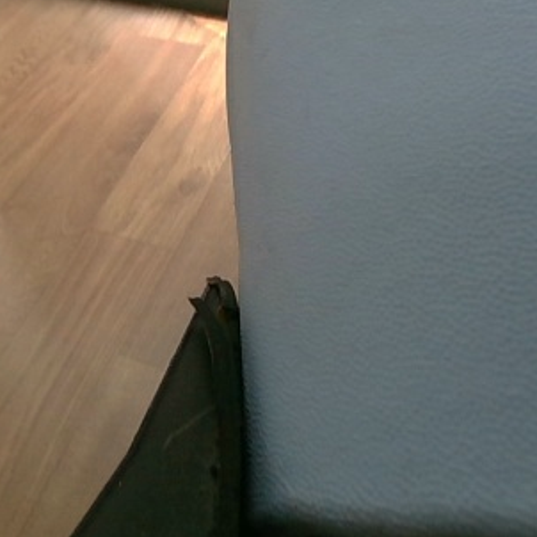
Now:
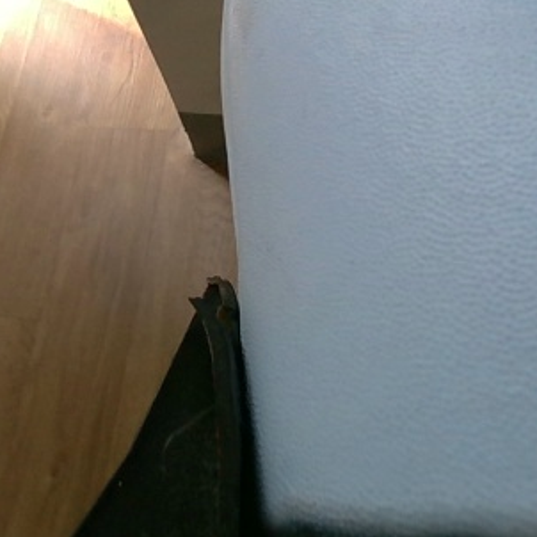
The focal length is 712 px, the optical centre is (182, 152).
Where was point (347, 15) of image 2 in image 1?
moved
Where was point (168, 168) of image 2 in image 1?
hidden
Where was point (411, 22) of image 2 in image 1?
moved
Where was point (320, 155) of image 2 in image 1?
moved
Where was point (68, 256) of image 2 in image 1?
hidden
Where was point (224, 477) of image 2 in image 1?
on the gripper
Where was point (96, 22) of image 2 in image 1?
hidden
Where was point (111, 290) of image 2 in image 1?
hidden
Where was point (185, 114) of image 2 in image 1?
hidden
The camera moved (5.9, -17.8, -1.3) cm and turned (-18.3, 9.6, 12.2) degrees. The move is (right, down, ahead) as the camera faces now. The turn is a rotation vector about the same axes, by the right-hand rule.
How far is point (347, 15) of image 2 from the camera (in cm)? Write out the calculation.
In image 1: it moved, so can't triangulate
Depth by eye ≈ 7.1 cm
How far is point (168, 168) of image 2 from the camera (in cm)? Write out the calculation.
In image 1: hidden, so can't triangulate
Depth by eye ≈ 73.7 cm
